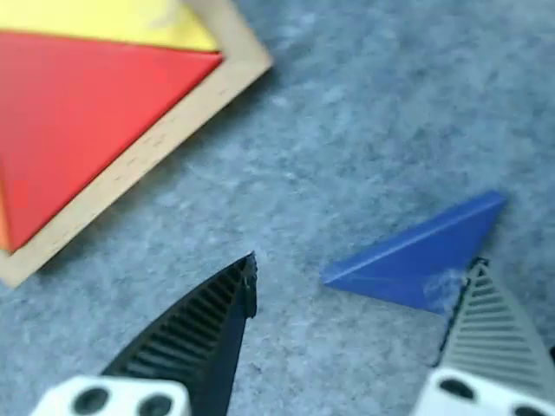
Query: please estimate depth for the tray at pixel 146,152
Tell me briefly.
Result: I'd estimate 4.8 inches.
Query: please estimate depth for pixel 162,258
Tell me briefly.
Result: I'd estimate 5.7 inches.
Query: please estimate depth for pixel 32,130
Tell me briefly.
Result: I'd estimate 4.8 inches.
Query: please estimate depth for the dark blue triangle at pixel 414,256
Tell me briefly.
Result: I'd estimate 5.3 inches.
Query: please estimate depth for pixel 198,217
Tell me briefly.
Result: I'd estimate 5.5 inches.
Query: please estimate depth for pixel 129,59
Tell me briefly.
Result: I'd estimate 4.4 inches.
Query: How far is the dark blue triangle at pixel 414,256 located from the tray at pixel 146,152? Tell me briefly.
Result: Approximately 3.7 inches.
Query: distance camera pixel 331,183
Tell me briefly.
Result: 5.2 inches or so.
